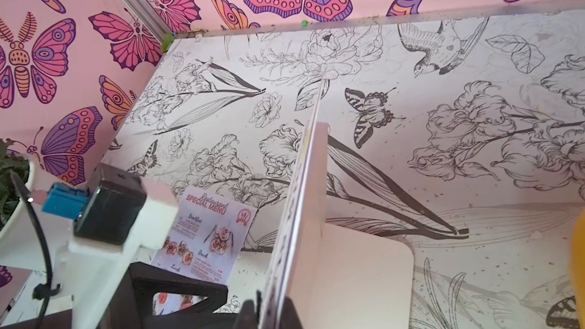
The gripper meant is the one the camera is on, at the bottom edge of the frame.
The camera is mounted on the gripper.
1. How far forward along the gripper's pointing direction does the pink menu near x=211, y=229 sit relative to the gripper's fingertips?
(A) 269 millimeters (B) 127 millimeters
(A) 269 millimeters
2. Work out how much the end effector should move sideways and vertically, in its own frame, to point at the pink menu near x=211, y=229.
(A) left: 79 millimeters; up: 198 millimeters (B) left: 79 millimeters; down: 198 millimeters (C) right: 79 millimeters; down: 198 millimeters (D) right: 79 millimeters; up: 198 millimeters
(B) left: 79 millimeters; down: 198 millimeters
